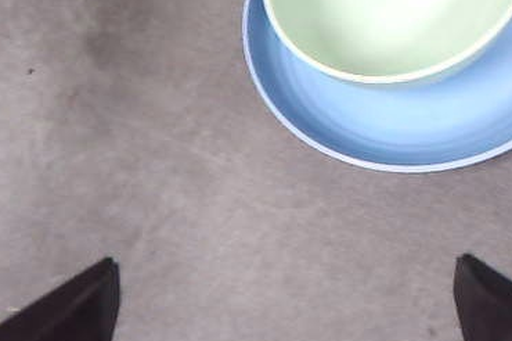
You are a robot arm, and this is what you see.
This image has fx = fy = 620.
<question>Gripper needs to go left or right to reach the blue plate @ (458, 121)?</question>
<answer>right</answer>
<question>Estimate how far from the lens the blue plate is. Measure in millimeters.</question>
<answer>338 millimetres</answer>
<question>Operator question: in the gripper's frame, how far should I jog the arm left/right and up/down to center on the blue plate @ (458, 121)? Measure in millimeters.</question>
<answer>right by 93 millimetres, then down by 47 millimetres</answer>
